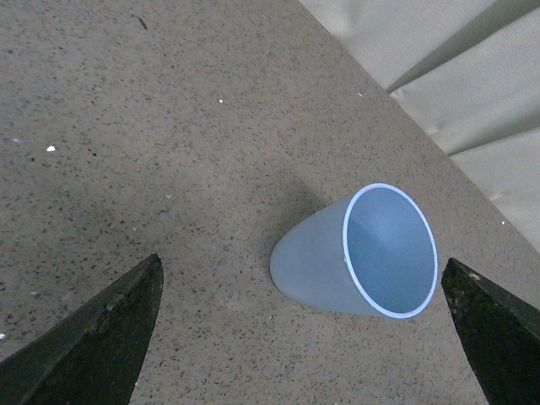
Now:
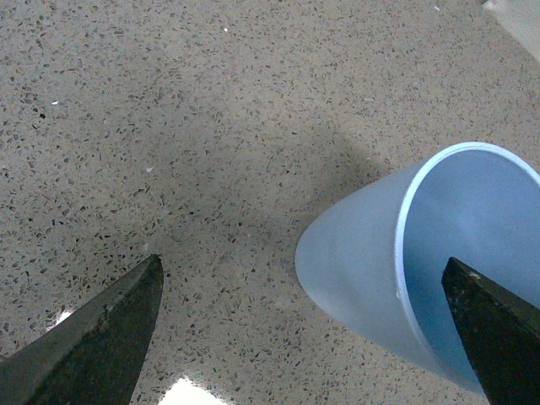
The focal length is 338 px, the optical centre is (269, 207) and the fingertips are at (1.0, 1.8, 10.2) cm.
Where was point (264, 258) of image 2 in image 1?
[248, 263]
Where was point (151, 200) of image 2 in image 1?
[170, 218]
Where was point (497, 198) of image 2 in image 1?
[396, 219]
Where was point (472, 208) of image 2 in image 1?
[383, 226]
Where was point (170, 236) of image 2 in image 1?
[183, 245]
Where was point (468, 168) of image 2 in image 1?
[380, 199]
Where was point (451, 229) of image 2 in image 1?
[373, 239]
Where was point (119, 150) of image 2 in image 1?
[147, 181]
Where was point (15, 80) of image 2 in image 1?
[76, 128]
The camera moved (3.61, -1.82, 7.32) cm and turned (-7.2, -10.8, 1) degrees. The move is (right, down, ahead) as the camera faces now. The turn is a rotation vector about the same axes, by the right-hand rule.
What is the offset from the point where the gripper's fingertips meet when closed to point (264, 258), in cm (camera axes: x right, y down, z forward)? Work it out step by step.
Same point in image 1: (248, 263)
Lens distortion: small
With the camera's turn undone = (248, 263) rotated by (7.2, 10.8, -1) degrees = (313, 220)
Parallax in x = 313 - 264 = 49 px
Pixels from centre = 313 - 269 = 44 px
Depth = (focal length * move right - pixels from centre * move ahead) / parallax = (338 * 3.61 - 44 * 7.32) / 49 = (1220.18 - 322.08) / 49 = 898.1 / 49 = 18.3 cm
Right of the camera = (x - centre x) * depth / focal length = (264 - 269) * 18.3 / 338 = -0.3 cm
Down from the camera = (y - centre y) * depth / focal length = (258 - 207) * 18.3 / 338 = 2.8 cm
From the fingertips = (right, down, depth) - fingertips = (-0.3, 2.8, 18.3) - (1.0, 1.8, 10.2) = (-1.3, 1.0, 8.1) cm
If I closed now, would that point be between the fingertips? no
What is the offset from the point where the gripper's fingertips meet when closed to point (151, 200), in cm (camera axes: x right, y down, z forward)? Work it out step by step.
Same point in image 1: (170, 218)
Lens distortion: small
With the camera's turn undone = (170, 218) rotated by (7.2, 10.8, -1) degrees = (236, 177)
Parallax in x = 236 - 151 = 85 px
Pixels from centre = 236 - 269 = -33 px
Depth = (focal length * move right - pixels from centre * move ahead) / parallax = (338 * 3.61 - (-33) * 7.32) / 85 = (1220.18 - (-241.56)) / 85 = 1461.74 / 85 = 17.2 cm
Right of the camera = (x - centre x) * depth / focal length = (151 - 269) * 17.2 / 338 = -6.0 cm
Down from the camera = (y - centre y) * depth / focal length = (200 - 207) * 17.2 / 338 = -0.4 cm
From the fingertips = (right, down, depth) - fingertips = (-6.0, -0.4, 17.2) - (1.0, 1.8, 10.2) = (-7.0, -2.2, 7.0) cm
If I closed now, would that point be between the fingertips? no
